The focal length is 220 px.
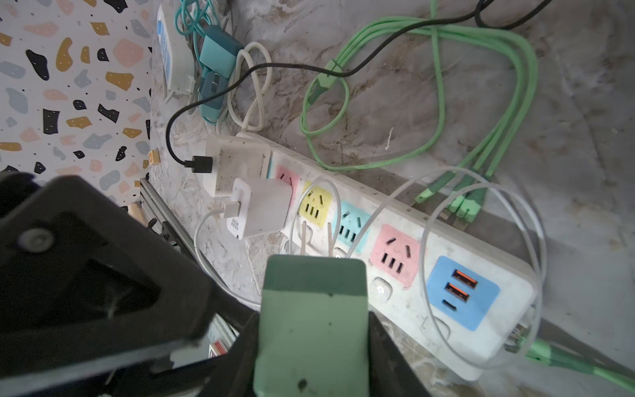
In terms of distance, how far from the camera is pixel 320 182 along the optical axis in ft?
0.669

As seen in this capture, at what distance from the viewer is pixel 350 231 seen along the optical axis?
189 mm

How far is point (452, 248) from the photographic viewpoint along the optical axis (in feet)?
0.466

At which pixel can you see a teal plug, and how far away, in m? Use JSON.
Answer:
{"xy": [218, 51], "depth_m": 0.287}

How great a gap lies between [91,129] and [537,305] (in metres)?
0.838

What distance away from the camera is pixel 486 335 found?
0.442 feet

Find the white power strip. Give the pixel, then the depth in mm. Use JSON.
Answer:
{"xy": [378, 241], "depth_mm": 174}

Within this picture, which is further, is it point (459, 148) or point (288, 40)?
point (288, 40)

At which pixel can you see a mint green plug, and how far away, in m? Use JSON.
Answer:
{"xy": [314, 302], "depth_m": 0.079}

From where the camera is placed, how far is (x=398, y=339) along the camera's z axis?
0.204 meters

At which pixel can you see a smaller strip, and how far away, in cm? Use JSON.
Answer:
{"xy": [169, 51], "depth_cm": 30.8}

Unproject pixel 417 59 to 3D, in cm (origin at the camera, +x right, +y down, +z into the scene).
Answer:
(8.1, -9.9, 17.2)

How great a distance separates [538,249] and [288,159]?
19.9cm

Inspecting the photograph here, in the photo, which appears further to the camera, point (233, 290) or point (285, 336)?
point (233, 290)

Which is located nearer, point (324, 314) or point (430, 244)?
point (324, 314)

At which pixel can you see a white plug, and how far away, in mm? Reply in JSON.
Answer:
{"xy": [261, 209], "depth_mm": 204}

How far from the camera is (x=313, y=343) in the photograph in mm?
76

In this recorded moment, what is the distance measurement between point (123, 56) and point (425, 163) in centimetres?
72.5

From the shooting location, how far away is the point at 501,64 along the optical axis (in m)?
0.142

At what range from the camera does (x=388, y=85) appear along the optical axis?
187mm

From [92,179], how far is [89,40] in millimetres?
314

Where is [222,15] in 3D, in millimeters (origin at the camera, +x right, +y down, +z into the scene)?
(-132, -249, 326)
